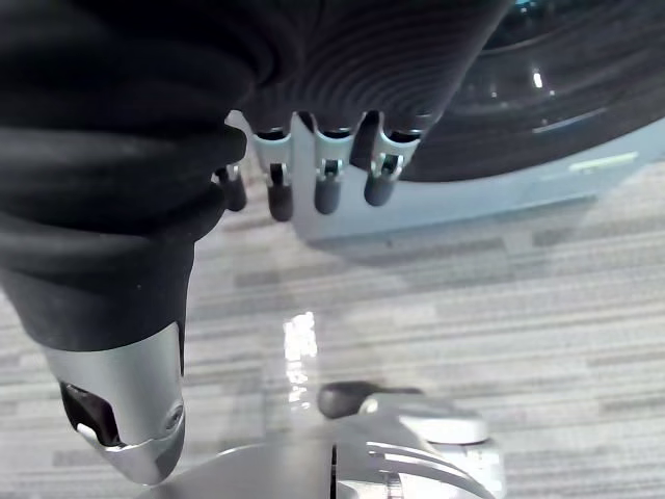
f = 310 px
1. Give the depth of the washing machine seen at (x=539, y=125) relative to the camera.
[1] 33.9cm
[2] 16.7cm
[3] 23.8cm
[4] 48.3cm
[1]
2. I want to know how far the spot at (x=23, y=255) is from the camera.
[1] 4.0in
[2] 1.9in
[2]
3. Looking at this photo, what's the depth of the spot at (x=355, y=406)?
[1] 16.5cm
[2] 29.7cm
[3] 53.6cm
[3]
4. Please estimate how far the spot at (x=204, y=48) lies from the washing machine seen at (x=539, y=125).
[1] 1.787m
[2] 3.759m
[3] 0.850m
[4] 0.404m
[4]
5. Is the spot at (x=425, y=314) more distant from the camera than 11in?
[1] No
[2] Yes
[2]
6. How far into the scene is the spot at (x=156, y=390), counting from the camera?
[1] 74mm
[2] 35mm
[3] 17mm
[1]
